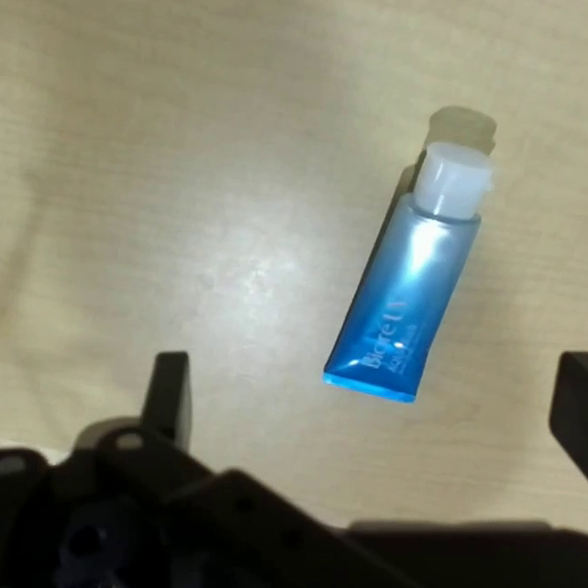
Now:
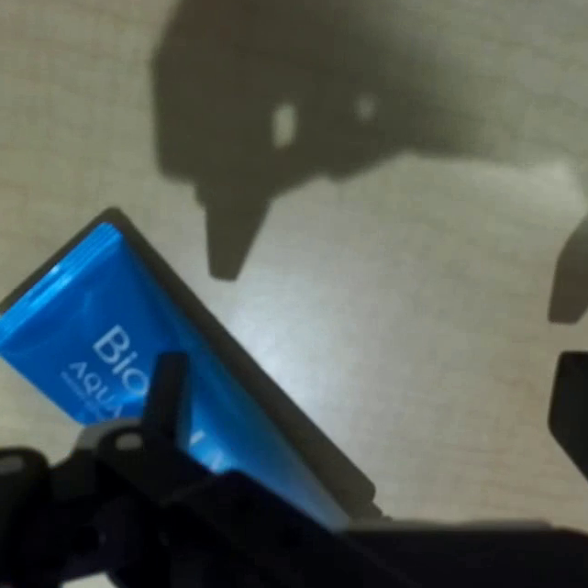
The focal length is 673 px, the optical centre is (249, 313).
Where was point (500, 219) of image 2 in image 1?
[582, 120]
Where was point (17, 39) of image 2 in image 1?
[315, 13]
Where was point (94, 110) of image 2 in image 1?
[354, 55]
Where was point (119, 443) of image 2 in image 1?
on the gripper
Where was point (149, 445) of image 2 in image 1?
on the gripper
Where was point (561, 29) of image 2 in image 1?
out of view
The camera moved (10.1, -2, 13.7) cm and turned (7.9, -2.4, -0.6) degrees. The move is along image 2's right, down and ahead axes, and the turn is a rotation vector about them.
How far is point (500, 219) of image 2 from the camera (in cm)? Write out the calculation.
In image 1: (582, 120)
Lens distortion: small
Without the rotation = (582, 120) rotated by (-7.9, 2.4, 0.6) degrees = (609, 218)
Parallax in x = 609 - 500 = 109 px
Pixels from centre = 609 - 249 = 360 px
Depth = (focal length · move right - pixels from centre · move ahead) / parallax = (673 · 10.1 - 360 · 13.7) / 109 = (6797.3 - 4932) / 109 = 1865.3 / 109 = 17.1 cm
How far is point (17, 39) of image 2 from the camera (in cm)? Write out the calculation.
In image 1: (315, 13)
Lens distortion: small
Without the rotation = (315, 13) rotated by (-7.9, 2.4, 0.6) degrees = (342, 118)
Parallax in x = 342 - 17 = 325 px
Pixels from centre = 342 - 249 = 93 px
Depth = (focal length · move right - pixels from centre · move ahead) / parallax = (673 · 10.1 - 93 · 13.7) / 325 = (6797.3 - 1274.1) / 325 = 5523.2 / 325 = 17.0 cm
